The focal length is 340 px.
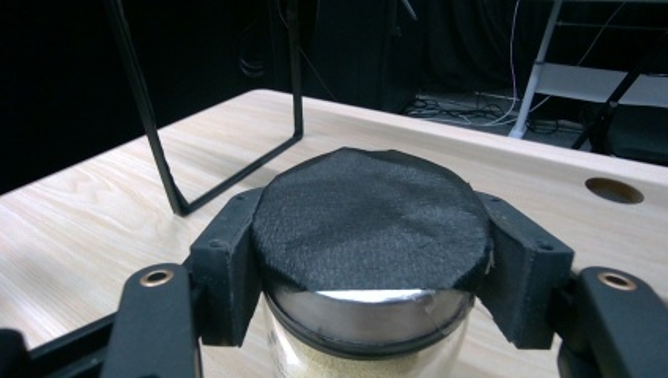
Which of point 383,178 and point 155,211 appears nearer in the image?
point 383,178

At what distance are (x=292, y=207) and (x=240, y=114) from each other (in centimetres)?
50.0

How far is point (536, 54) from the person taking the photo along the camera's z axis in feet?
6.024

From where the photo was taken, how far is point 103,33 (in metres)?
0.999

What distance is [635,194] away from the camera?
0.345 m

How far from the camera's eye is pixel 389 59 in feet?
5.401

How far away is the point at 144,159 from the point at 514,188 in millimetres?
426

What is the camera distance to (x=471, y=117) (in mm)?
2115

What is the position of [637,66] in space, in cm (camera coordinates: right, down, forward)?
(69.4, -27.8, 77.7)

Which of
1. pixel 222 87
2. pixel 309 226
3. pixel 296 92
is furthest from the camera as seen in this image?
pixel 222 87

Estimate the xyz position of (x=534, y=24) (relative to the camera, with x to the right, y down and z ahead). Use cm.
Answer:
(105.3, -85.8, 177.4)

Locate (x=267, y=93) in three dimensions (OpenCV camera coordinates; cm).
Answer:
(-11.9, -17.1, 61.6)

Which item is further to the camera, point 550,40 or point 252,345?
point 550,40

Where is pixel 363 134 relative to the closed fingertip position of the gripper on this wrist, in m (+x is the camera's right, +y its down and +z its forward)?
(0.032, -0.080, 0.354)

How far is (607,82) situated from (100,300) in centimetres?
202.3

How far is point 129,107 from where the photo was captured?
1.135m

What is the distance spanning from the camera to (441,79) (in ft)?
7.231

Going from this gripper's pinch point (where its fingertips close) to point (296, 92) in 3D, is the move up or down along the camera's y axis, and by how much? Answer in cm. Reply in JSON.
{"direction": "up", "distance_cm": 12.7}

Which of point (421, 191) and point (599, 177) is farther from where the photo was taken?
point (599, 177)

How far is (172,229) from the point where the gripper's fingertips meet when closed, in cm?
24.9

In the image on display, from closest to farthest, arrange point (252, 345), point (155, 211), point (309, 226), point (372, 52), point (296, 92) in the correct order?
point (309, 226), point (252, 345), point (155, 211), point (296, 92), point (372, 52)

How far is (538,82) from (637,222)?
1696mm

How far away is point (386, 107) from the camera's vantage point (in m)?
1.827

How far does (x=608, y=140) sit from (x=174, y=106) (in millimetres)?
1411

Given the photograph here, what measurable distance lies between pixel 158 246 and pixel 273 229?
10.45 inches

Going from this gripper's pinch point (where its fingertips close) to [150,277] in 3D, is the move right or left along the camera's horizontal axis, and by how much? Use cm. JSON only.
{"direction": "left", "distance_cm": 4.3}

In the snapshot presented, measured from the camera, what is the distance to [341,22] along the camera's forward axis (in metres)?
1.599
